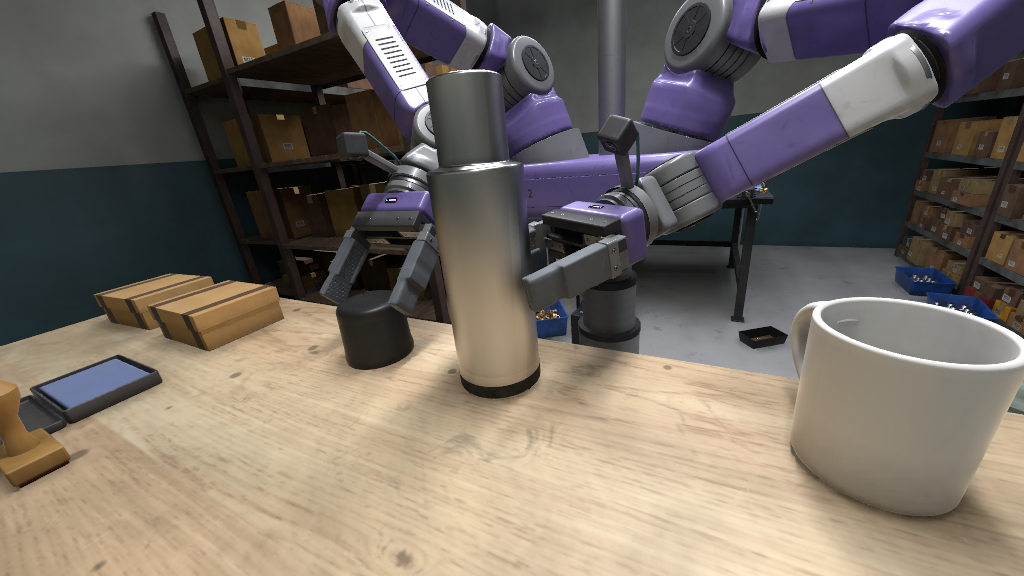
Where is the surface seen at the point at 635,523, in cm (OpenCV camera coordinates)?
(7.0, 13.3, 20.6)

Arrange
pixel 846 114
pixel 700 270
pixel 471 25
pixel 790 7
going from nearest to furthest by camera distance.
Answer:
1. pixel 846 114
2. pixel 790 7
3. pixel 471 25
4. pixel 700 270

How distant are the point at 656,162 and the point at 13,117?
215.8cm

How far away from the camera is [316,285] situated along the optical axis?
1.924 meters

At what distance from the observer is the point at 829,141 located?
0.324 m

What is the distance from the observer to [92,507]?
0.253 metres

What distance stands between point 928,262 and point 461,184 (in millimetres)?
3716

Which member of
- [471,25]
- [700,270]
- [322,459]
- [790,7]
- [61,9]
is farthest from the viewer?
[700,270]

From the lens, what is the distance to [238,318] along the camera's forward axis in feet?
1.611

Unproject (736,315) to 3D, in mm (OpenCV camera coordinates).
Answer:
(1363, 167, 2214)

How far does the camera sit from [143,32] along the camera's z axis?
5.133ft

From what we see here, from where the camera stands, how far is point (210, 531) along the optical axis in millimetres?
227

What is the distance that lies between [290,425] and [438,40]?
60.7cm

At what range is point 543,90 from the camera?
0.694 metres

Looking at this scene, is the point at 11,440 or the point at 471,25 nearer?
the point at 11,440

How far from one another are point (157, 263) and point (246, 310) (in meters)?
1.719

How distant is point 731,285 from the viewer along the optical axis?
2.734 metres

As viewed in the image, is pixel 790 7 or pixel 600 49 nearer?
pixel 790 7

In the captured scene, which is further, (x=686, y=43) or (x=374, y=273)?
(x=374, y=273)

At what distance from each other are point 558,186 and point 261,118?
5.267 feet

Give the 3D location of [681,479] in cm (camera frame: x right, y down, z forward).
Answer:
(10.6, 12.0, 22.9)

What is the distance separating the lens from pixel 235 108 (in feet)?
4.806

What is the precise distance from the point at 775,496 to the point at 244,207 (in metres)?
2.425
